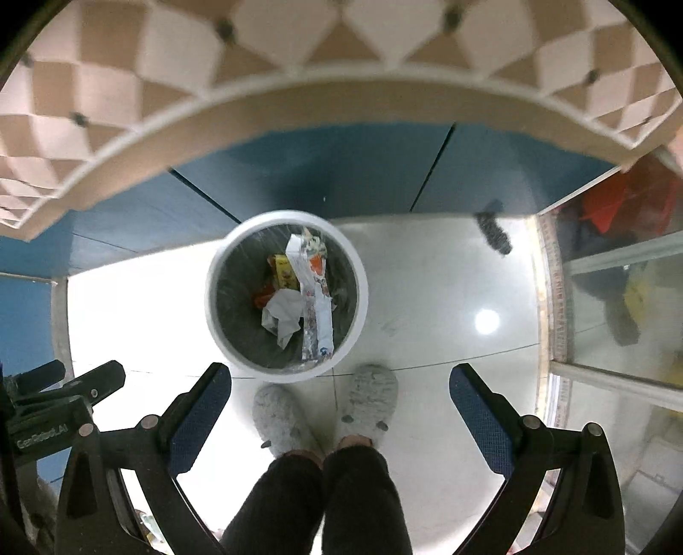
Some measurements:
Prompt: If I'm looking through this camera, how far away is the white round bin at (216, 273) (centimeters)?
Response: 35.5 centimeters

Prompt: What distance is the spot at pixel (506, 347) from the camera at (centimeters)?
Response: 55.2 centimeters

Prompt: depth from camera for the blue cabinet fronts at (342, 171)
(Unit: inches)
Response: 12.7 inches

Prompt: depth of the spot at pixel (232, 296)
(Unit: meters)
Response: 0.400 meters

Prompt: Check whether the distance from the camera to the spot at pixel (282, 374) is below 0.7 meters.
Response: Yep

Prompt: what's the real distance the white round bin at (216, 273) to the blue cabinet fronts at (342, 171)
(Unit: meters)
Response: 0.228 meters

